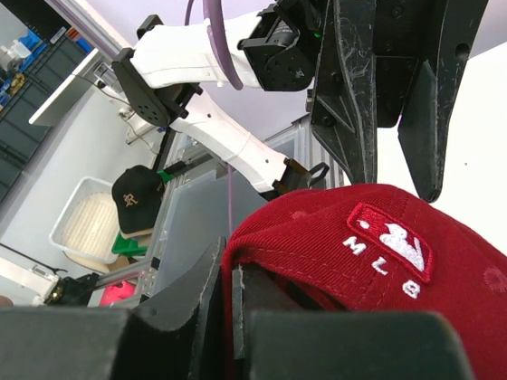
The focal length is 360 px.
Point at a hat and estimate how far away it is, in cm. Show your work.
Location: (138, 190)
Opposite edges: (132, 167), (147, 229)
Apparent span = sqrt((147 - 132)^2 + (229 - 167)^2) = 64 px
Actual span ≈ 23.5 cm
Depth = focal length * actual span / apparent span = 360 * 23.5 / 64 = 132.2 cm
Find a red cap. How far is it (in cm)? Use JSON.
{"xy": [371, 246], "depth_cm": 11.0}
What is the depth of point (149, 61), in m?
0.433
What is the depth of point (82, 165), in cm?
256.6
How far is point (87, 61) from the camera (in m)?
0.933
